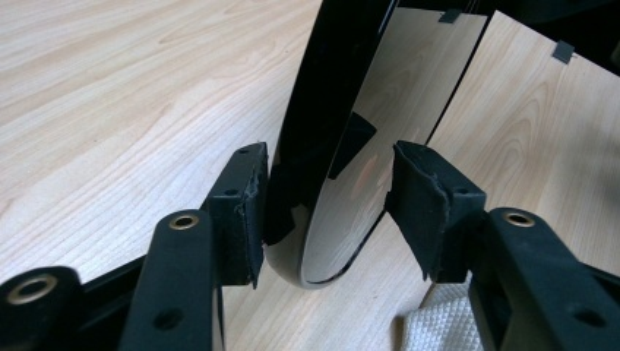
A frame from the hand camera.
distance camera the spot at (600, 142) ~31.7 cm
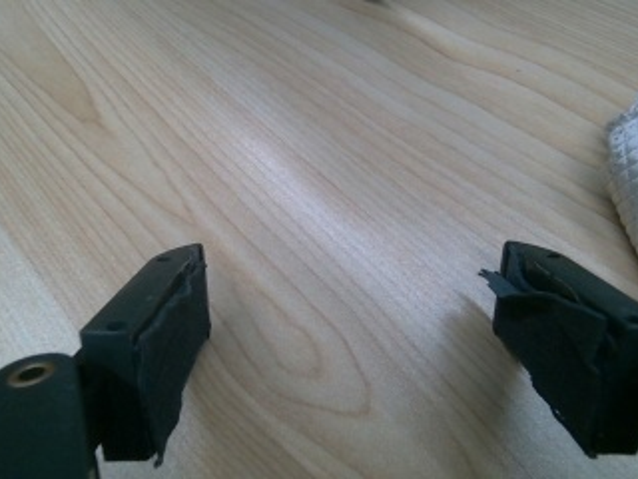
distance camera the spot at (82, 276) ~11.0 cm
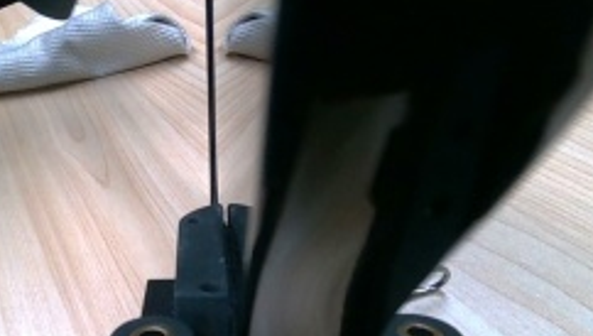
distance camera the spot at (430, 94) ~5.0 cm
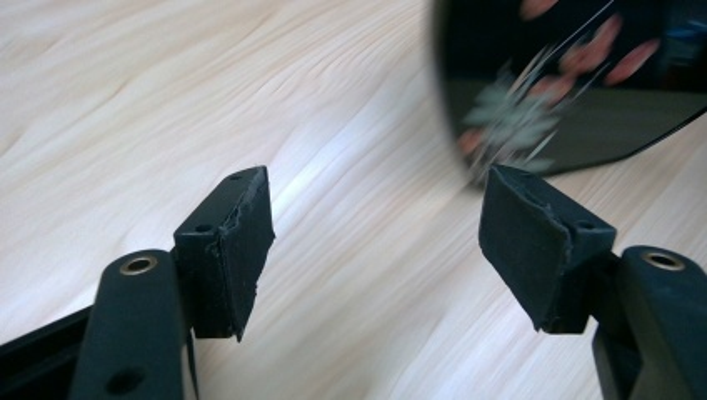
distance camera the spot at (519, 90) ~15.9 cm
